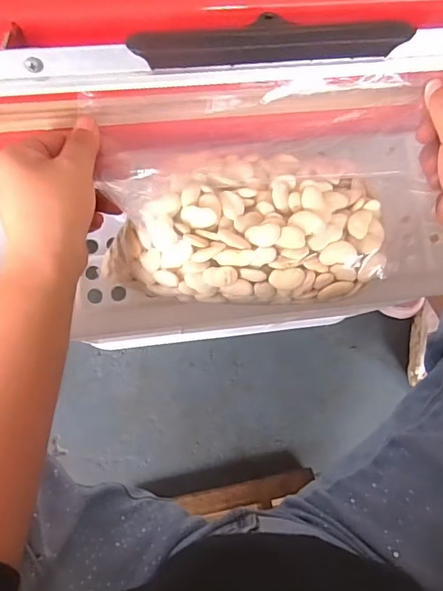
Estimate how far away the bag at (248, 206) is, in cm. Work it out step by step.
Edges: (106, 259), (440, 235)
Real size ≈ 23.1 cm
Size in the image = √((440 − 106)² + (259 − 235)²) = 335 px
Focal length ≈ 460 px
Depth = focal length × real size ÷ size in the image = 460 × 23.1 ÷ 335 = 31.7 cm
